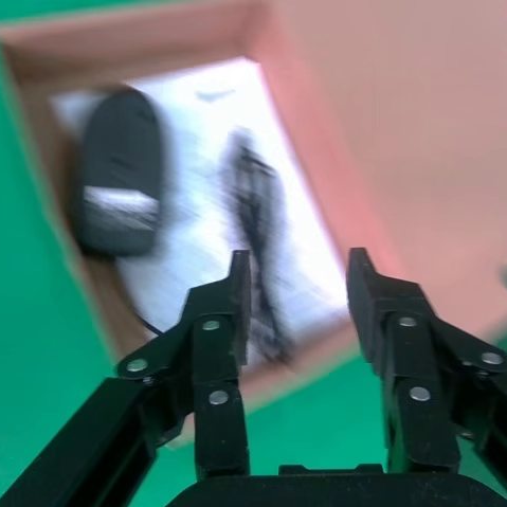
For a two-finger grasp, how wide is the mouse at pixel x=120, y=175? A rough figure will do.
5 centimetres
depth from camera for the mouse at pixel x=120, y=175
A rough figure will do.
28 centimetres
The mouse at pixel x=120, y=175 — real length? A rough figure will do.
11 centimetres
